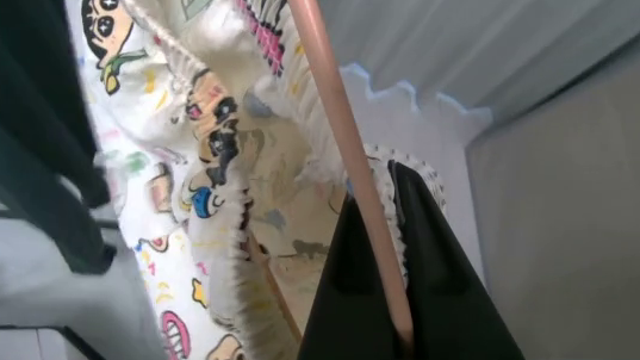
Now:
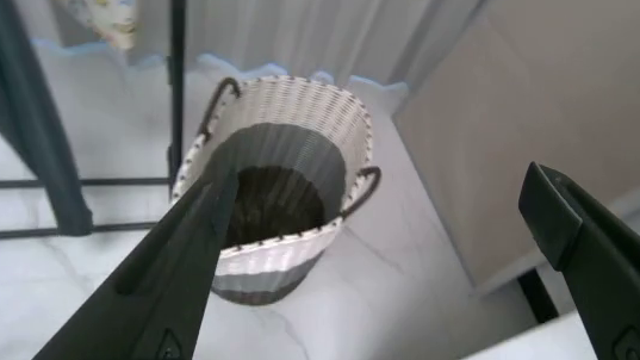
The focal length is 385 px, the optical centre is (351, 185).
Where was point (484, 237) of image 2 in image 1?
[524, 317]
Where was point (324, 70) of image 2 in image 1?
[409, 81]
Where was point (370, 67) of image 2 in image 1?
[458, 89]
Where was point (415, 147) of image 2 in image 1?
[481, 189]
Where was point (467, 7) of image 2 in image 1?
[589, 57]
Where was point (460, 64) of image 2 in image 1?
[560, 126]
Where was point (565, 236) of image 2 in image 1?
on the gripper
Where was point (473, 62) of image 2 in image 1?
[576, 131]
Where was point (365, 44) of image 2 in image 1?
[461, 68]
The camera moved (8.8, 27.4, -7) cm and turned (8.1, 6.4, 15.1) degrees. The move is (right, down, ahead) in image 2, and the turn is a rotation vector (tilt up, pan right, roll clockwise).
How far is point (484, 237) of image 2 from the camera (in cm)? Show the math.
Match in image 1: (524, 317)
Lens distortion: small
With the camera's turn undone = (524, 317) rotated by (-8.1, -6.4, -15.1) degrees = (517, 327)
Disparity in y = 327 − 237 = 90 px
Pixels from centre = 327 − 185 = 142 px
Depth = (focal length × move down − pixels from centre × move ahead) ÷ disparity = (385 × 27.4 − 142 × (-7)) ÷ 90 = (10549 − (-994)) ÷ 90 = 11543 ÷ 90 = 128.3 cm
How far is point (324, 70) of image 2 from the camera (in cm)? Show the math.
Match in image 1: (409, 81)
Lens distortion: small
With the camera's turn undone = (409, 81) rotated by (-8.1, -6.4, -15.1) degrees = (344, 132)
Disparity in y = 132 − 70 = 62 px
Pixels from centre = 132 − 185 = -53 px
Depth = (focal length × move down − pixels from centre × move ahead) ÷ disparity = (385 × 27.4 − (-53) × (-7)) ÷ 62 = (10549 − 371) ÷ 62 = 10178 ÷ 62 = 164.2 cm
